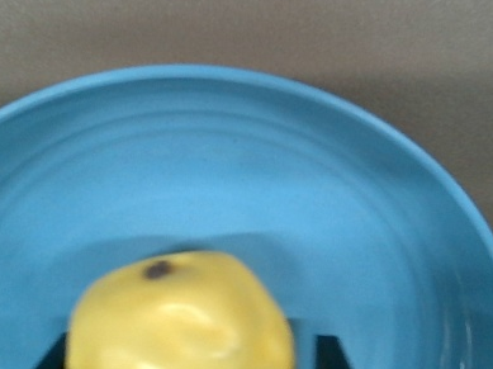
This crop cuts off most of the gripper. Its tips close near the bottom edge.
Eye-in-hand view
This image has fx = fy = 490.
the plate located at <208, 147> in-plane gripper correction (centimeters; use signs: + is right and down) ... (0.2, -6.9)
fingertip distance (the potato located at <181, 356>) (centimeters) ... 4.5
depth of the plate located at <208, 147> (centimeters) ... 15.0
